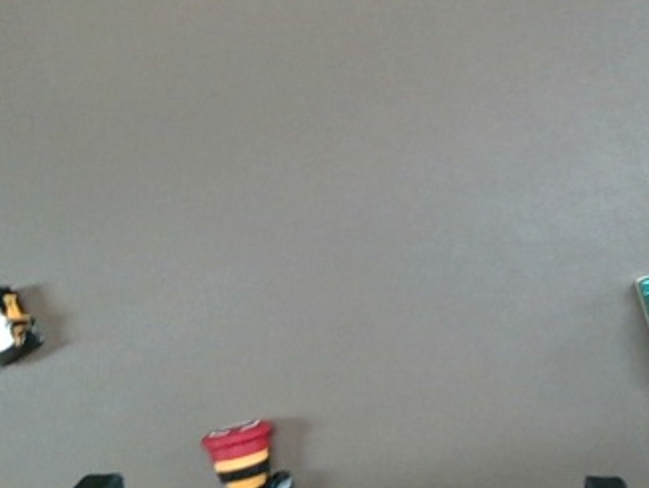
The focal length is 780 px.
Depth of the spot at pixel <6, 39> minus depth of the spot at pixel <258, 437>? approx. 3.9 inches
Say the depth of the spot at pixel <288, 267>. approx. 18.0 inches
Estimate the distance between the camera and the spot at pixel <434, 343>. approx. 16.9 inches
